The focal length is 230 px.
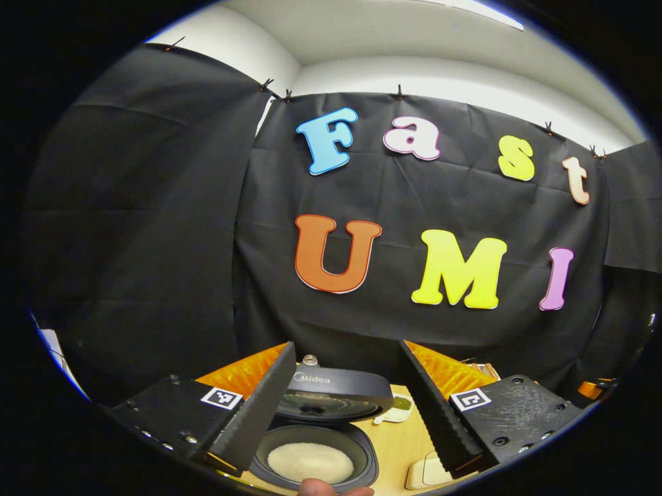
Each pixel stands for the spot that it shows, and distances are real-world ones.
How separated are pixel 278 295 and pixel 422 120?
0.988 m

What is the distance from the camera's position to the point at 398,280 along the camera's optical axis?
0.728 metres

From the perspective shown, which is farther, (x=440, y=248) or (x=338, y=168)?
(x=338, y=168)

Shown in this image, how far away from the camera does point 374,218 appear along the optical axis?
76.6cm

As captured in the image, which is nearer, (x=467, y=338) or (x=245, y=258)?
(x=467, y=338)

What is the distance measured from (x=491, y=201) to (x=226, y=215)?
1.000 metres

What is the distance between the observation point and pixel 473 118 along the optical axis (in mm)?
637

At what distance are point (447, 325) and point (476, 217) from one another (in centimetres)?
45.9

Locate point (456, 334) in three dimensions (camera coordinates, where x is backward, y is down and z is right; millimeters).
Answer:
(-645, 360, 448)

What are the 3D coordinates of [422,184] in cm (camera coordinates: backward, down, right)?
(-72.7, -26.6, 33.0)

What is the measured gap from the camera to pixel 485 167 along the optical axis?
2.100 feet

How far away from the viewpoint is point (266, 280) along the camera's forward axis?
81.8cm

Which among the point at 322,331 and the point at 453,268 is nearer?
the point at 453,268

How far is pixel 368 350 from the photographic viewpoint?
71.6 cm

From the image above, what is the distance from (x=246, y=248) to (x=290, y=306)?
1.008ft

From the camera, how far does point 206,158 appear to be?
0.656 m

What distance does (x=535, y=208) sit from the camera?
1.860 ft
